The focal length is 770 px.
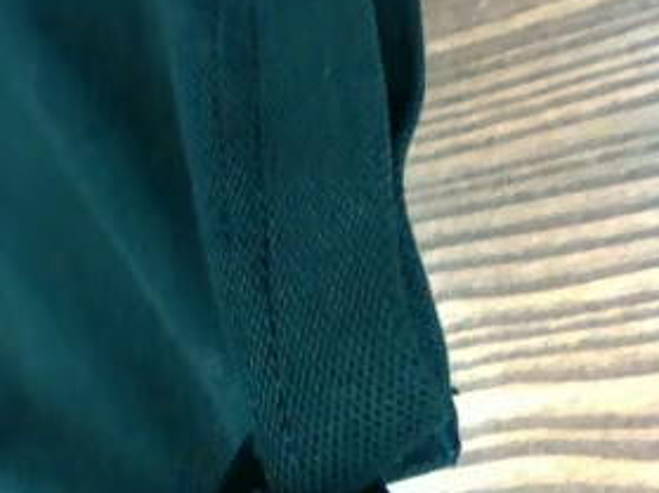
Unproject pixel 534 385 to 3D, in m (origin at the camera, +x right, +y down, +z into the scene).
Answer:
(0.059, 0.040, 0.225)

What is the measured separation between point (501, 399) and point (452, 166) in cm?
7.3

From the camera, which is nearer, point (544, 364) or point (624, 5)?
point (624, 5)

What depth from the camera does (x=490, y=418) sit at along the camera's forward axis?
0.233 m

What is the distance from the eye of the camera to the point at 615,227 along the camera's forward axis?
0.201m

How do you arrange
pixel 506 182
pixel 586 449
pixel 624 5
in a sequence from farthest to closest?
1. pixel 586 449
2. pixel 506 182
3. pixel 624 5

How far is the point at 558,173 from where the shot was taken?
19.8cm

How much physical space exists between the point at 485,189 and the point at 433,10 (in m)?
0.049

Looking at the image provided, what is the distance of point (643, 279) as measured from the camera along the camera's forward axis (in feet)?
0.674

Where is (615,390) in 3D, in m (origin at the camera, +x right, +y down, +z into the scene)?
(0.080, 0.040, 0.221)

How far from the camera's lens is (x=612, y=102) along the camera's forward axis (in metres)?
0.188

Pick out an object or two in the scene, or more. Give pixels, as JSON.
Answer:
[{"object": "hem", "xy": [301, 350]}]

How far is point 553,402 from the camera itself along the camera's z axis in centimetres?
22.6

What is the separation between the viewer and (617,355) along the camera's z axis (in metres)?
0.216

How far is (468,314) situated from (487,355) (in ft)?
0.046

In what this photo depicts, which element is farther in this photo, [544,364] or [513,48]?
[544,364]

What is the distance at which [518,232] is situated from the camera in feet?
0.679
